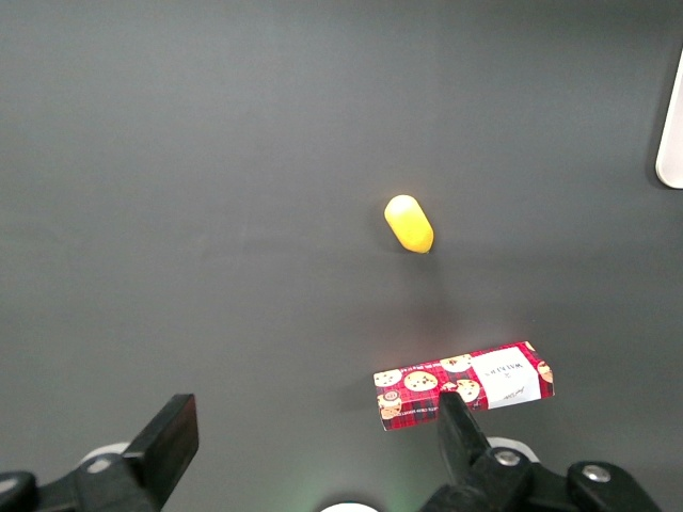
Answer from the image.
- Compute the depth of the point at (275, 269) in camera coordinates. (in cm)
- 59.1 cm
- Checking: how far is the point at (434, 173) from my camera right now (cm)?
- 55.7 cm
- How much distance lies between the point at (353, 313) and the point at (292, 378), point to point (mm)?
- 141 mm
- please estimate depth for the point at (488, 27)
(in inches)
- 20.1 in
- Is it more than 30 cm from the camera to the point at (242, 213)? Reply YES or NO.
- YES
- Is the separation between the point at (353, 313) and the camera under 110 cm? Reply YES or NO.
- YES
